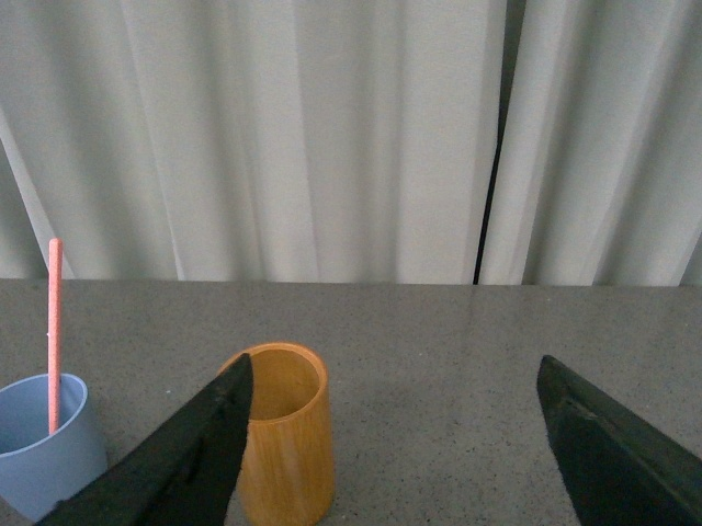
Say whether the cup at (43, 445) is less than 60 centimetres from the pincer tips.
yes
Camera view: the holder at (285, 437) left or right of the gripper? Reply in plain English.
Left, as far as I can tell.
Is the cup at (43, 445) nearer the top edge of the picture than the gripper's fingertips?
No.
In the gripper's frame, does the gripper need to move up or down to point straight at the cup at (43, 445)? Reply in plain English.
The gripper should go down.
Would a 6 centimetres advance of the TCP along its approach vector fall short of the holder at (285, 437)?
yes
